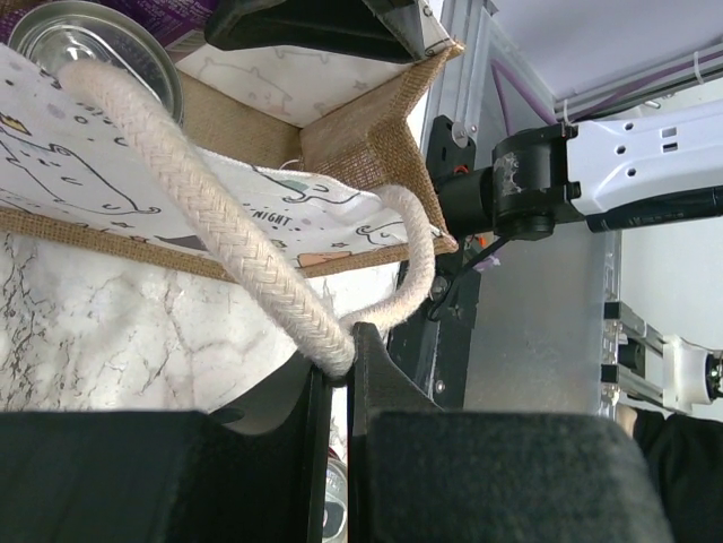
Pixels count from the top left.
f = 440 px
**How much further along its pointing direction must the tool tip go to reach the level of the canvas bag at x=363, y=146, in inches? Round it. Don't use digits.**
Five inches

